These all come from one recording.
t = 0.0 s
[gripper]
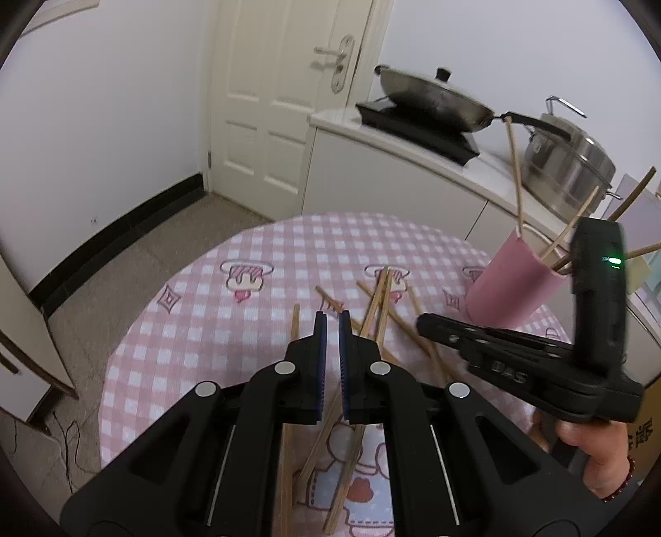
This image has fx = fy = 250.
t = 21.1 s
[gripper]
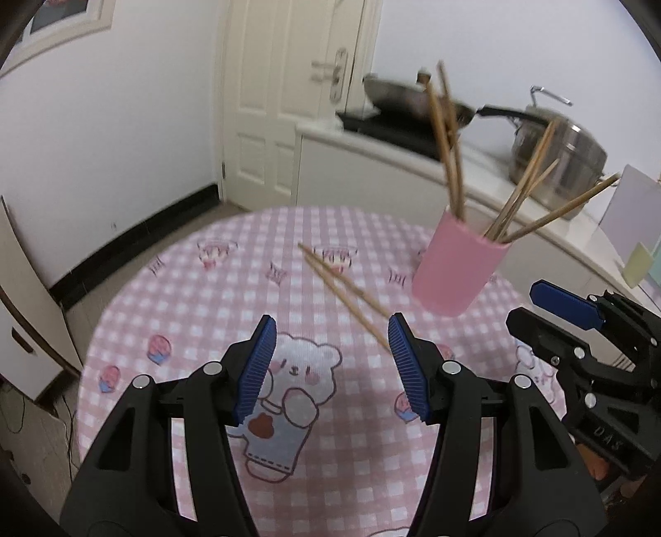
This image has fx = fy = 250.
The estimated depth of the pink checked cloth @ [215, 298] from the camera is 0.242 m.
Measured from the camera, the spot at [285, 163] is 1.247 m away.
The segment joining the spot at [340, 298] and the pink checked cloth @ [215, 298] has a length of 0.132 m.
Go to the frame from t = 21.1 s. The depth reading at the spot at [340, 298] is 0.266 m.
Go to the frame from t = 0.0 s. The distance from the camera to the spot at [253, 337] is 0.193 m.
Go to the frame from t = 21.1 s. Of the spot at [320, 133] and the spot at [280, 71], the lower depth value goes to the spot at [320, 133].
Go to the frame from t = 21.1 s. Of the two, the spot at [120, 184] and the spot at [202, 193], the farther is the spot at [202, 193].
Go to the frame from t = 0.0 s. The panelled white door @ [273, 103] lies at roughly 1.000 m from the camera.
